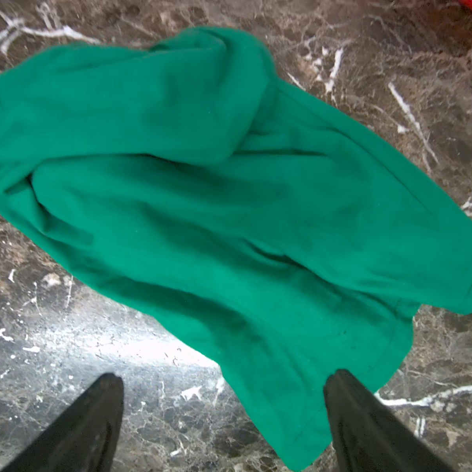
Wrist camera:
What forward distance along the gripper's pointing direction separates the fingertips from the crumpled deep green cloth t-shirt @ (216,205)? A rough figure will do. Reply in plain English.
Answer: Around 6 in forward.
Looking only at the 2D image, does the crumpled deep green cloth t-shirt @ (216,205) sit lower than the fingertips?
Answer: No.
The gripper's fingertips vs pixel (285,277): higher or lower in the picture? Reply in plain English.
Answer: In the picture, the gripper's fingertips appear lower than pixel (285,277).
